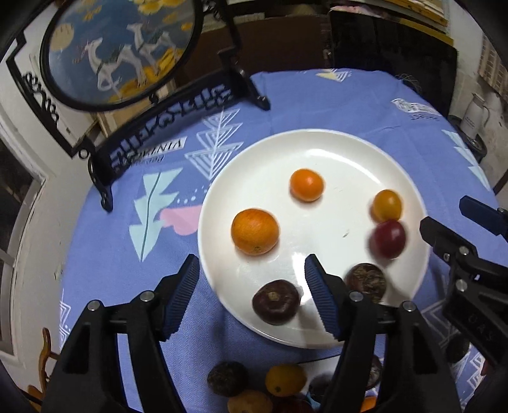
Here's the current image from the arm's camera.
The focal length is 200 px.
Quick one: in the image, is the cherry tomato seen at x=387, y=205 right of the small orange seen at x=254, y=228 or left of it?
Answer: Right
Identify the direction, left or right, in which the white plate seen at x=334, y=227 must move to be horizontally centred in the picture.
Answer: Left
Is the small orange seen at x=254, y=228 less broad than 10 cm? Answer yes or no.
Answer: Yes
